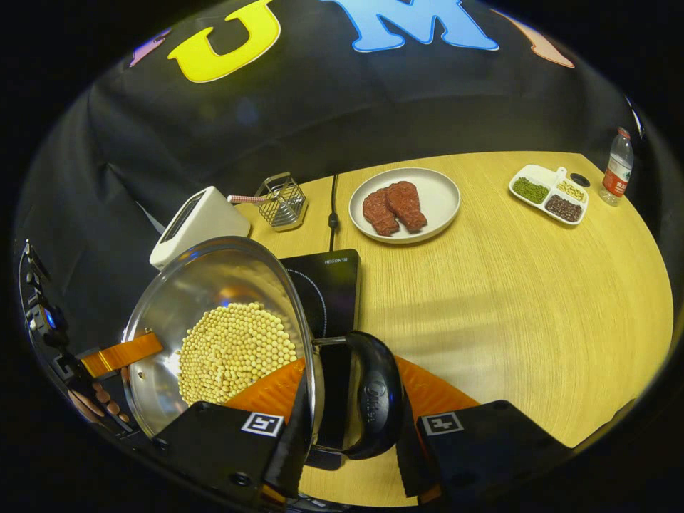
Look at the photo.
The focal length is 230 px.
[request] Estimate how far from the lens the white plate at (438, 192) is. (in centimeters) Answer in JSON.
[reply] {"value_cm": 39.5}
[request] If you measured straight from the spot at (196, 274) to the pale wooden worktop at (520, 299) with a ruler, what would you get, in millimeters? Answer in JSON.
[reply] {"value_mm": 397}
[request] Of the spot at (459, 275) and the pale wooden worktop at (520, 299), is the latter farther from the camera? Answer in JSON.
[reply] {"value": false}
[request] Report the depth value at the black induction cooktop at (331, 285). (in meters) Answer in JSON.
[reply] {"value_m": 0.283}
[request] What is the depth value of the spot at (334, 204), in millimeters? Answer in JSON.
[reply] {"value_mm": 491}
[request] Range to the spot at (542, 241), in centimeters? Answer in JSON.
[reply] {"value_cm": 25.5}
